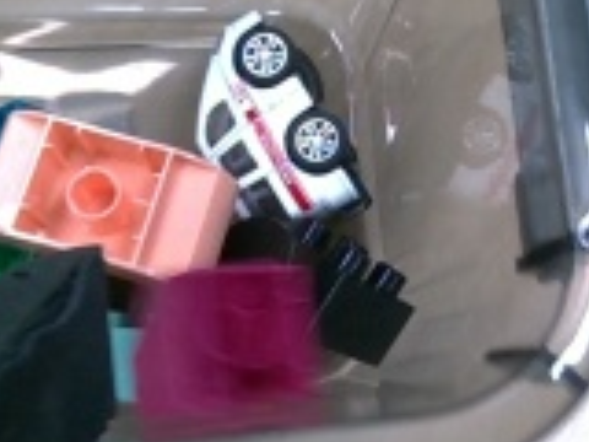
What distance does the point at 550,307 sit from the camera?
5.05 inches

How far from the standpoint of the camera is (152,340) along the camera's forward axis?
19.7 centimetres

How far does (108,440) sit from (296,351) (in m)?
0.086

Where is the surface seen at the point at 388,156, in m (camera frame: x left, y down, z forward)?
(-0.030, -0.020, 0.250)

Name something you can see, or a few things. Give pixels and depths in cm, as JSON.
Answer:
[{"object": "peach brick", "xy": [97, 189], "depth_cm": 19.9}, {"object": "magenta brick", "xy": [226, 348], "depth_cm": 19.6}, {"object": "white toy car", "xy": [281, 134], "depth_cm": 21.9}]

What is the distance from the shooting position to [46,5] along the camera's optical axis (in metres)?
0.272

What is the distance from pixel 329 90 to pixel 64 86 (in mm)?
86

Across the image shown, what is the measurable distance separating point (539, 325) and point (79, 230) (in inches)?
4.57

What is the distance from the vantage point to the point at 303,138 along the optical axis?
0.718 feet

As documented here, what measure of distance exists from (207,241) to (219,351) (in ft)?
0.090

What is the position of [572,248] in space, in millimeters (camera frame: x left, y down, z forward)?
(-46, 5, 128)

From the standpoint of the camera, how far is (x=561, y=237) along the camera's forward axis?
13.2 centimetres

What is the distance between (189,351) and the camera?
194 millimetres

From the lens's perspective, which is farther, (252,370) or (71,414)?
(252,370)

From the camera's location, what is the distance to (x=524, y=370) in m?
0.122

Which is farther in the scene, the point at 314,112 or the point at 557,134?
the point at 314,112

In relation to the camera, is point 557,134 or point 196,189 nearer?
point 557,134

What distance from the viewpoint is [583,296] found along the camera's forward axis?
12.6 centimetres
